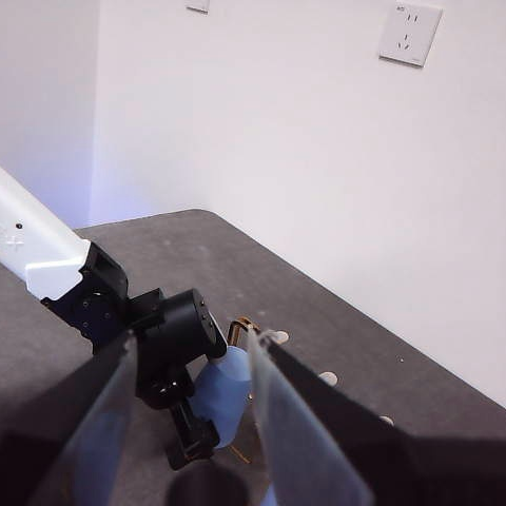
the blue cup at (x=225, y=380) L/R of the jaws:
right
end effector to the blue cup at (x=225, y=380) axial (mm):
301
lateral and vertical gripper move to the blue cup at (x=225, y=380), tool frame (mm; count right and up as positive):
24, -227
